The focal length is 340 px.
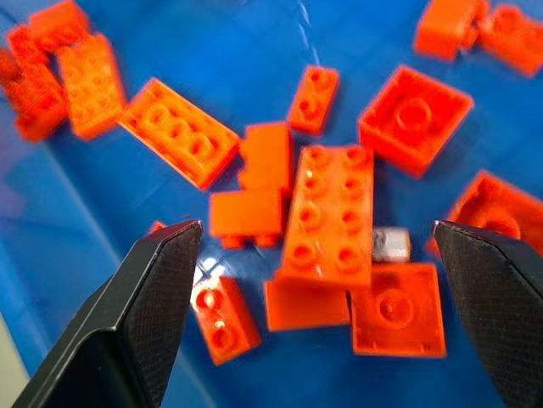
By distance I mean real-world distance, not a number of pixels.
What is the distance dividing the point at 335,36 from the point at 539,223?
0.428 feet

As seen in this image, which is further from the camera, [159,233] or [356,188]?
[356,188]

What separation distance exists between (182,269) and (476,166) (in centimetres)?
12.7

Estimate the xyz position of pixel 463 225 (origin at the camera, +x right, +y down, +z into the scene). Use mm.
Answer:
(57, 6, 96)

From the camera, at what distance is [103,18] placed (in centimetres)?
22.8

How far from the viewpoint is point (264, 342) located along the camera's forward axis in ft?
0.439

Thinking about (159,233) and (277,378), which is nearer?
(159,233)

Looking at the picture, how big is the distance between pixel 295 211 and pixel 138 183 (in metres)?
0.091

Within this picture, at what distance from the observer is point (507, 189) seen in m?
0.118

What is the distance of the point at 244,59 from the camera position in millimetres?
189

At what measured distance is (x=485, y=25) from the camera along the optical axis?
151 mm

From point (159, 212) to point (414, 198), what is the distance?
0.118 meters

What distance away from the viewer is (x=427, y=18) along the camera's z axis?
0.154 meters

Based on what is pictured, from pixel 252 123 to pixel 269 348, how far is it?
0.107 metres

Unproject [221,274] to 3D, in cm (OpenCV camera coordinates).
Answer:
(-2.0, 3.1, 14.8)

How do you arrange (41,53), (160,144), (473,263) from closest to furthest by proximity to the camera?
1. (473,263)
2. (160,144)
3. (41,53)

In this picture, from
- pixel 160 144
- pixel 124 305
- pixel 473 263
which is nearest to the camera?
pixel 124 305

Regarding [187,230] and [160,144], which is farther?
[160,144]

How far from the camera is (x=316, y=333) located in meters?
0.130

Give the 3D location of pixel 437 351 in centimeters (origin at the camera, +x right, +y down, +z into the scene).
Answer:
(5.6, 4.9, 10.9)

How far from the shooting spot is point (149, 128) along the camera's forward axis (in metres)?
0.174

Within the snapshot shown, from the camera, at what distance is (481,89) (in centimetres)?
15.1

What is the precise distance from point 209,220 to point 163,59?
0.110m
